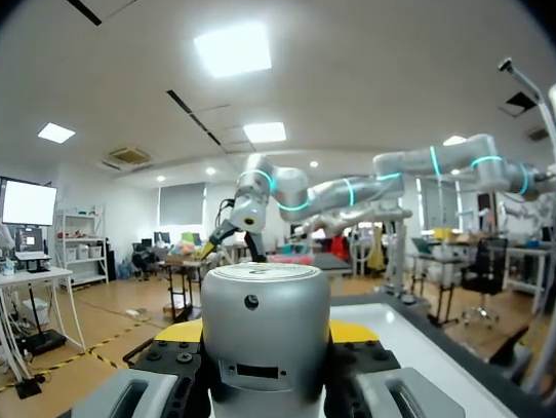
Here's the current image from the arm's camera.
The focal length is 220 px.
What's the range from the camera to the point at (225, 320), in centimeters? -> 6.8 cm
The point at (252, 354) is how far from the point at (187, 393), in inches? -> 1.1 in
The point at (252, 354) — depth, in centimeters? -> 6.3 cm
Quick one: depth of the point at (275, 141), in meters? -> 3.754 m
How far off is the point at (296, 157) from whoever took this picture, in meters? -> 4.325 m
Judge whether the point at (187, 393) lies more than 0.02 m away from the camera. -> yes
